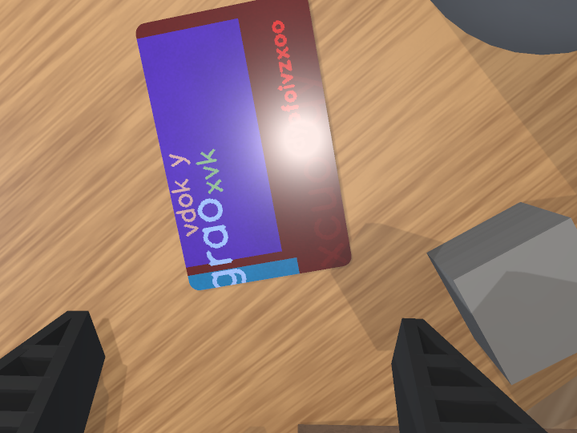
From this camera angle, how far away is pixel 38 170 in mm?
172

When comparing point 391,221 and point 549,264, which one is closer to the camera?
point 549,264

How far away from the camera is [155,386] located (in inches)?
7.16

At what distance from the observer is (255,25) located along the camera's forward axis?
0.162 m

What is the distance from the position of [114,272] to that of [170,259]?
0.064 feet

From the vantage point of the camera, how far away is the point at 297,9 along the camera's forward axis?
0.161 meters

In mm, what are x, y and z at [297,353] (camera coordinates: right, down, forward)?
(3, 46, 178)

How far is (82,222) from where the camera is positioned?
0.572ft

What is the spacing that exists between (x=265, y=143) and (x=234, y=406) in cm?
9.0

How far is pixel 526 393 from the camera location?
17.6 centimetres

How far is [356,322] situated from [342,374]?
1.9cm

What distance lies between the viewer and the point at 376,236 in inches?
6.72

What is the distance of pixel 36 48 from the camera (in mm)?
167

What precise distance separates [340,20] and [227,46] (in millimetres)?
35

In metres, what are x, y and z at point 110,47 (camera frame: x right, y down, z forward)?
(-0.056, -0.053, 0.166)

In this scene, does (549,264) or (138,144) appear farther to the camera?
(138,144)
